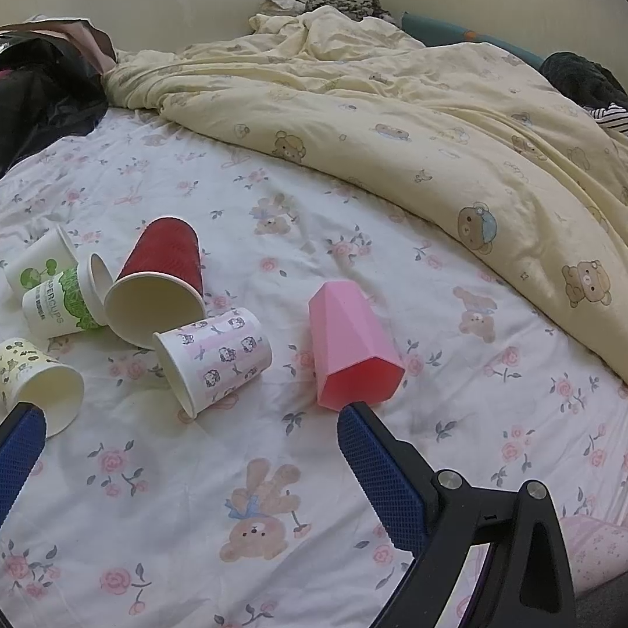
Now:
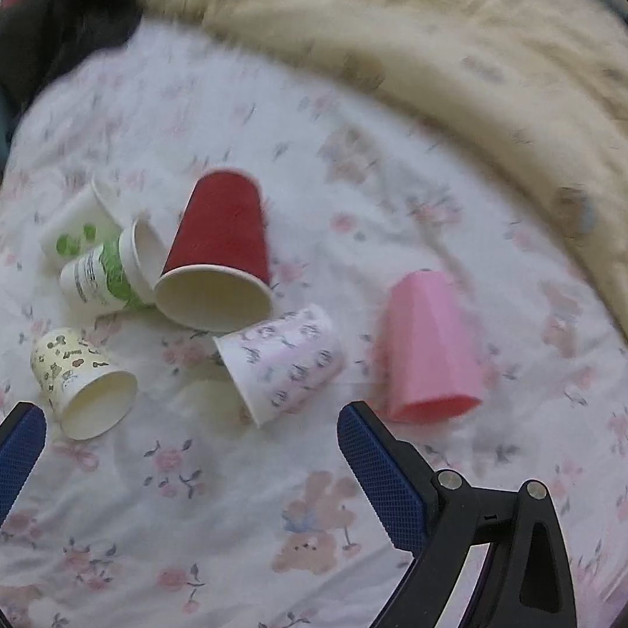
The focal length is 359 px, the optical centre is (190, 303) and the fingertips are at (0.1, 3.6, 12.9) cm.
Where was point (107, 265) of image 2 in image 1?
[65, 285]
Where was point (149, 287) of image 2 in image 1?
[100, 303]
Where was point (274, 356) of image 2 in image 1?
[205, 340]
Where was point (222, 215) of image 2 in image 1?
[165, 246]
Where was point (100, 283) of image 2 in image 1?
[58, 300]
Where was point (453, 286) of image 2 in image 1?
[369, 300]
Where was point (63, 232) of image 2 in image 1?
[27, 266]
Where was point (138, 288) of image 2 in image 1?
[90, 305]
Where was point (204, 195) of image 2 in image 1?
[150, 234]
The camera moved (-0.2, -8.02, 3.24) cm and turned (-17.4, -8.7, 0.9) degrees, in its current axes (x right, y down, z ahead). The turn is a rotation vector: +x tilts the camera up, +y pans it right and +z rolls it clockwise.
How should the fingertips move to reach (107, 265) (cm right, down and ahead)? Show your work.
In image 1: (65, 285)
Lens distortion: small
Without the rotation = (65, 285) rotated by (17.4, 8.7, -0.9) degrees = (117, 175)
Disparity in y = 175 - 265 = -90 px
Pixels from centre = 175 - 303 = -128 px
Depth = (focal length · move down - pixels from centre · move ahead) / disparity = (359 · (-8.02) - (-128) · 3.24) / (-90) = (-2879.18 - (-414.72)) / (-90) = -2464.46 / (-90) = 27.4 cm
Right of the camera ≈ -6.5 cm
Down from the camera ≈ -3.0 cm
From the fingertips = (right, down, depth) - fingertips = (-6.5, -3.0, 27.4) - (0.1, 3.6, 12.9) = (-6.6, -6.6, 14.5) cm
If I closed now, would that point be between the fingertips? no
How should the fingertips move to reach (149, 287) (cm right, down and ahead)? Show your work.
In image 1: (100, 303)
Lens distortion: small
Without the rotation = (100, 303) rotated by (17.4, 8.7, -0.9) degrees = (153, 193)
Disparity in y = 193 - 287 = -94 px
Pixels from centre = 193 - 303 = -110 px
Depth = (focal length · move down - pixels from centre · move ahead) / disparity = (359 · (-8.02) - (-110) · 3.24) / (-94) = (-2879.18 - (-356.4)) / (-94) = -2522.78 / (-94) = 26.8 cm
Right of the camera = (x - centre x) · depth / focal length = (149 - 190) · 26.8 / 359 = -3.1 cm
Down from the camera = (y - centre y) · depth / focal length = (287 - 303) · 26.8 / 359 = -1.2 cm
From the fingertips = (right, down, depth) - fingertips = (-3.1, -1.2, 26.8) - (0.1, 3.6, 12.9) = (-3.2, -4.8, 13.9) cm
If I closed now, would that point be between the fingertips? no
